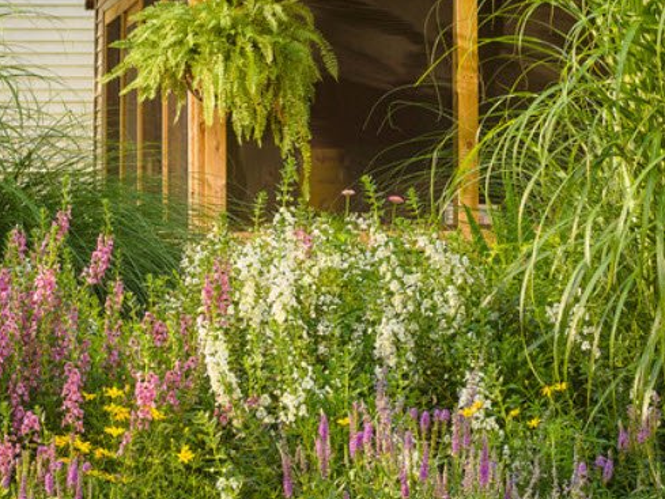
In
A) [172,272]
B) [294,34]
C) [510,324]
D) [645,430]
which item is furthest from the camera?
[294,34]

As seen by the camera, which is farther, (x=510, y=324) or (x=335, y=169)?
(x=335, y=169)

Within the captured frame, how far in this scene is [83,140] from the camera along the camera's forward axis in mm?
8521

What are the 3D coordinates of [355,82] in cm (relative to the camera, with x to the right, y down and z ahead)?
(15, -111, 1092)

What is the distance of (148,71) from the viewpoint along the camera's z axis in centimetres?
958

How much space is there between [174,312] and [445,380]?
89 cm

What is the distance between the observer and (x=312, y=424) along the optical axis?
460 cm

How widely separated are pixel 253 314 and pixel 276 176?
19.4 ft

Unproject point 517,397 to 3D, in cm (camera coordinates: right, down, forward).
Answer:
(57, 45, 508)

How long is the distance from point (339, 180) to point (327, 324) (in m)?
5.86

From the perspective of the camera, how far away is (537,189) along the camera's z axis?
6406 millimetres

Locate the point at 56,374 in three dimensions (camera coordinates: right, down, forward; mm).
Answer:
(-827, 375, 4866)

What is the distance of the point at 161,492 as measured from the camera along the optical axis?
171 inches

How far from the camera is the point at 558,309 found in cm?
466

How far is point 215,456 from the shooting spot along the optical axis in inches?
176

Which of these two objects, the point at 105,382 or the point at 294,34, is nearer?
the point at 105,382

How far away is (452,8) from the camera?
11085 millimetres

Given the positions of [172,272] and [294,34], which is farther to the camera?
[294,34]

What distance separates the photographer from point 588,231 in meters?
4.38

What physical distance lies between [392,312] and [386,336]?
326 millimetres

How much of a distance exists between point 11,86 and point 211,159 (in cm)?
255

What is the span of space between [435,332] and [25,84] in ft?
42.5

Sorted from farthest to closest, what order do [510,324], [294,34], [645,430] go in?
[294,34] > [510,324] > [645,430]
